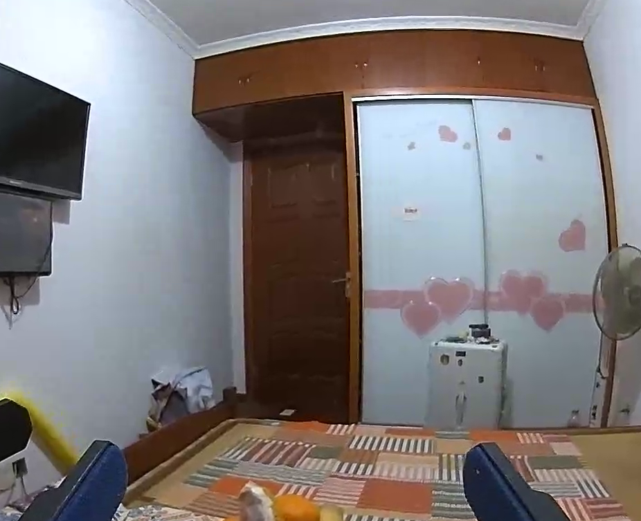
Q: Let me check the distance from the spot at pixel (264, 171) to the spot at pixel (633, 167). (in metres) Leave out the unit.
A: 2.47
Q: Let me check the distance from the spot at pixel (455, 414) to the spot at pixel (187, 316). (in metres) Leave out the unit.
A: 1.63
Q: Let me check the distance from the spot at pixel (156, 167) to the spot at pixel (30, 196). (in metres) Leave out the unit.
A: 1.01
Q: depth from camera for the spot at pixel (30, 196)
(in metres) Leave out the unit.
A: 1.25
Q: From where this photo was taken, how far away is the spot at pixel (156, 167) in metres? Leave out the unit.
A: 2.22
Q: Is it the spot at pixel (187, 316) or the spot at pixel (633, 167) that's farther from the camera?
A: spot at pixel (187, 316)
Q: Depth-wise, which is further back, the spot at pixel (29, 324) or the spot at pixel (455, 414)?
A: spot at pixel (455, 414)
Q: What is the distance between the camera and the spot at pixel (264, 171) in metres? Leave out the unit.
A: 3.17
